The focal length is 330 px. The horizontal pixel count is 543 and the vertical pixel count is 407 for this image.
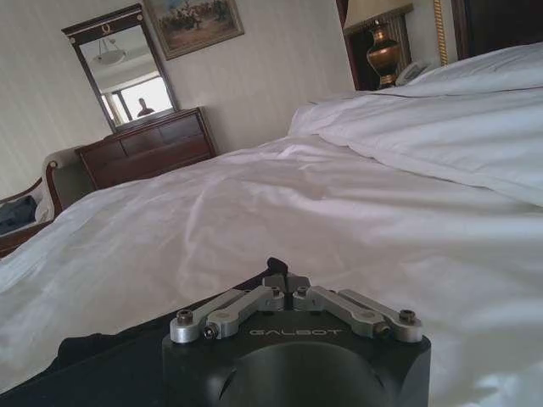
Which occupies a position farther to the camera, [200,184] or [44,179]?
[44,179]

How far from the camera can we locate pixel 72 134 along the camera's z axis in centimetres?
330.1

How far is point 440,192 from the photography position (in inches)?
18.48

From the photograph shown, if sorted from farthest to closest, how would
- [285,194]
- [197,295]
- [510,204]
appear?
1. [285,194]
2. [197,295]
3. [510,204]

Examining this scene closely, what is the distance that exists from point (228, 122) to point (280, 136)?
0.558m

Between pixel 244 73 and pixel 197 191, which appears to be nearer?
pixel 197 191

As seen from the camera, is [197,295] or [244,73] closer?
[197,295]

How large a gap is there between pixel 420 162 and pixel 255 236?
301 mm

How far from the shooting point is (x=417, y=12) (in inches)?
80.70

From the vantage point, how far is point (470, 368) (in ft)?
0.744

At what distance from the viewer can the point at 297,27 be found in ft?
10.626

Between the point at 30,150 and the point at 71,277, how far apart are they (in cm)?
339.6

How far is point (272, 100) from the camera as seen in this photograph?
3.416 metres

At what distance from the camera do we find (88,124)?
3.291 meters

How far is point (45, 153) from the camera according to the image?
3.324 m

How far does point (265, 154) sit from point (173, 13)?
8.475 feet

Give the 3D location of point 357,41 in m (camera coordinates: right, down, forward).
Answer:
(0.869, -1.591, 3.200)

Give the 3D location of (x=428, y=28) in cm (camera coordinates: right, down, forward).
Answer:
(97.1, -107.2, 198.6)

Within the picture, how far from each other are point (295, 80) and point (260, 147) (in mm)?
2080

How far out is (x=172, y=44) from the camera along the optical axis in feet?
10.356

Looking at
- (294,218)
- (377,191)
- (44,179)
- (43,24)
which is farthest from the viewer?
(43,24)

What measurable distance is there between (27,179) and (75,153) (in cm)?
92.7

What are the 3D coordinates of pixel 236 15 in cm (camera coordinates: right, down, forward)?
(-30.1, -181.5, 314.4)
